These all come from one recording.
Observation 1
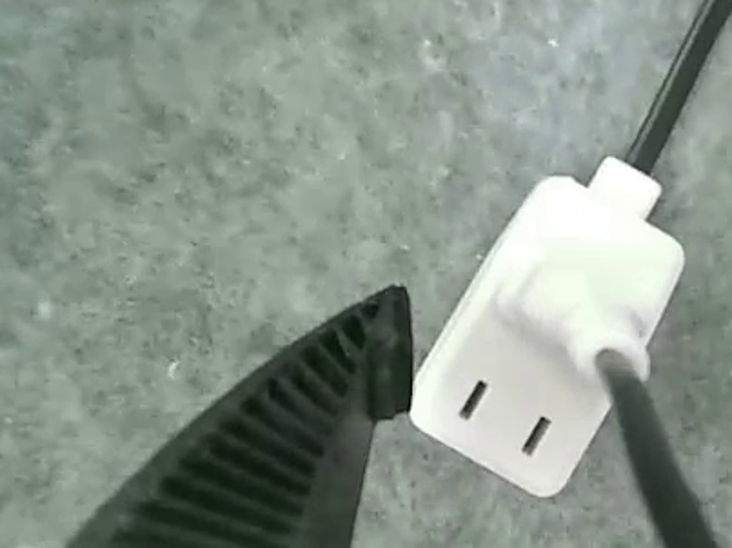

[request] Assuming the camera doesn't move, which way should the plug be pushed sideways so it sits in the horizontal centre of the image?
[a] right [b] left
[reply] [b] left
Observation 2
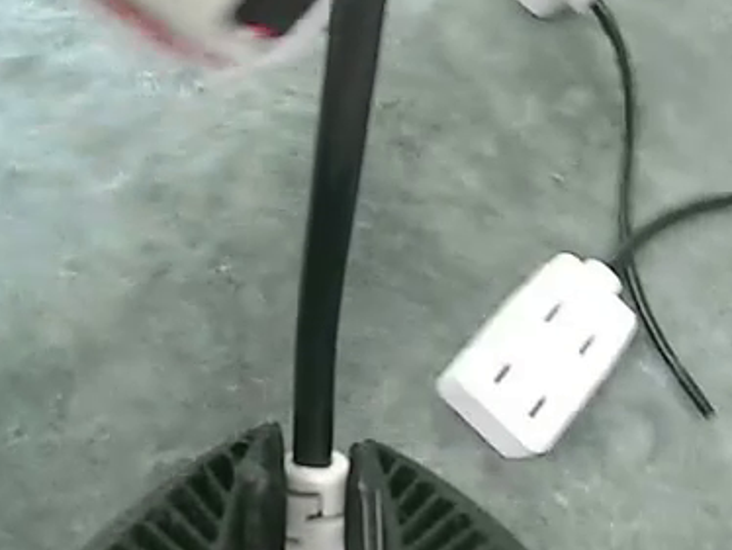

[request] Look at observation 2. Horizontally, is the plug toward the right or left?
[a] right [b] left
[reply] [a] right
